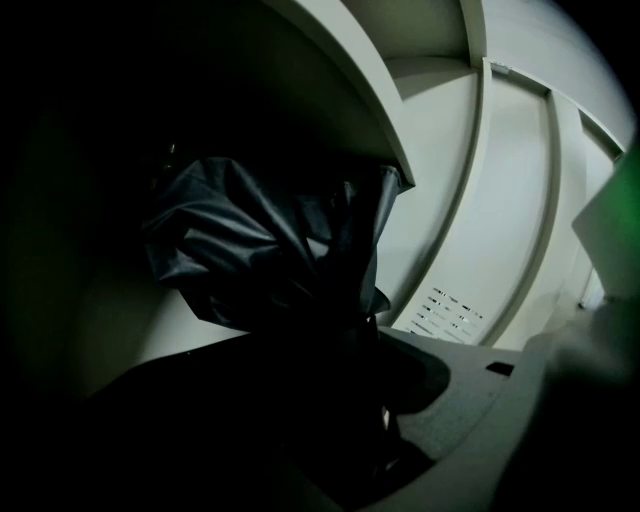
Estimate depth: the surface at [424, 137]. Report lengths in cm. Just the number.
13.2
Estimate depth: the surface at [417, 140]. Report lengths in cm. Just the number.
13.8
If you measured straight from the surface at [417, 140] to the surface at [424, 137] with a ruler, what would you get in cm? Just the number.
0.9
